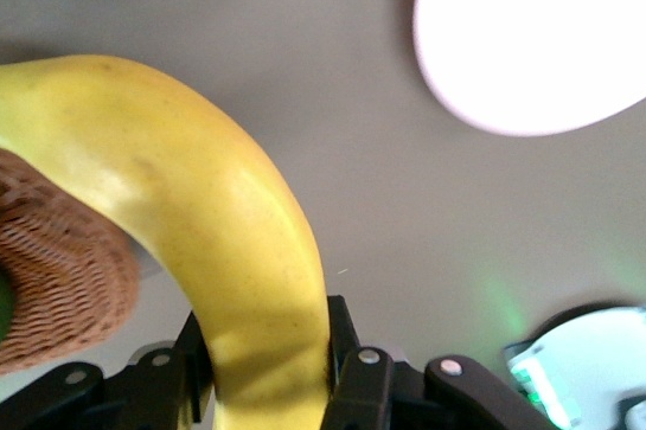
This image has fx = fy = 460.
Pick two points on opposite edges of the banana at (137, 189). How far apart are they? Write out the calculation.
Real size ≈ 12.3 cm
Endpoints: (12, 64), (326, 378)
Size in the image = √((326 - 12)² + (378 - 64)²) = 444 px
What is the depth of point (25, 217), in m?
0.305
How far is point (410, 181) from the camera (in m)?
0.347
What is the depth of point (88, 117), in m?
0.104
